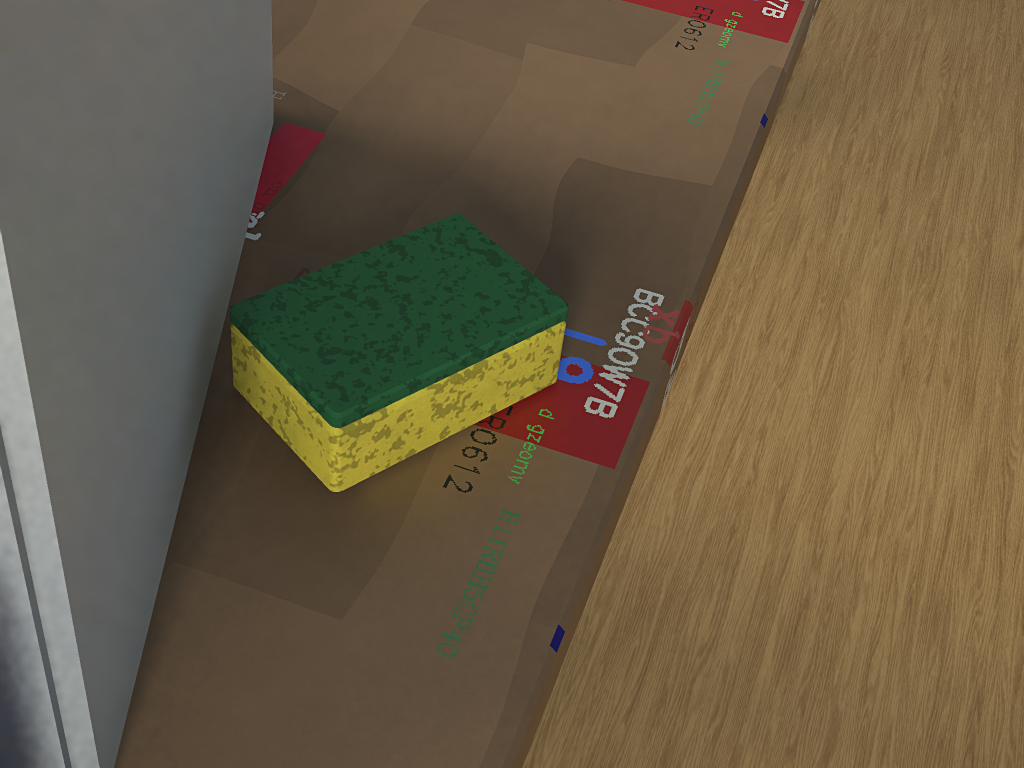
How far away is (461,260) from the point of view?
44.8cm

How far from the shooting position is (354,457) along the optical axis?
41.0 cm

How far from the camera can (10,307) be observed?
0.767 feet

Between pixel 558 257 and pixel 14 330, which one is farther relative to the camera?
pixel 558 257

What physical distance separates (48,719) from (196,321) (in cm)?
13.7

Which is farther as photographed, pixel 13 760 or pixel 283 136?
pixel 283 136

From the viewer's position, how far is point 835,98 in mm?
2388

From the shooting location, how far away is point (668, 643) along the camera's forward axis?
1536 millimetres

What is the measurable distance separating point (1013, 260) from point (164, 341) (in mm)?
1934

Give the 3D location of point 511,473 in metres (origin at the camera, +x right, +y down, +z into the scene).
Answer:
(0.000, 0.027, 0.430)

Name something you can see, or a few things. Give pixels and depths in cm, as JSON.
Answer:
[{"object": "sponge", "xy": [395, 348], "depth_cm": 41.6}]

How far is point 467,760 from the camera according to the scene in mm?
358

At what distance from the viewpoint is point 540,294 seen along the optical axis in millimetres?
440

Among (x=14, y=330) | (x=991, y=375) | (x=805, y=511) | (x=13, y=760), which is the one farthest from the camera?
(x=991, y=375)

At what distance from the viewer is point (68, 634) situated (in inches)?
11.61

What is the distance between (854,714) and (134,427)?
128.4 centimetres

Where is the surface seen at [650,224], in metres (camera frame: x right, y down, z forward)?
(0.051, -0.059, 0.529)

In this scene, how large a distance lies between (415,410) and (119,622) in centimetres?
11.2
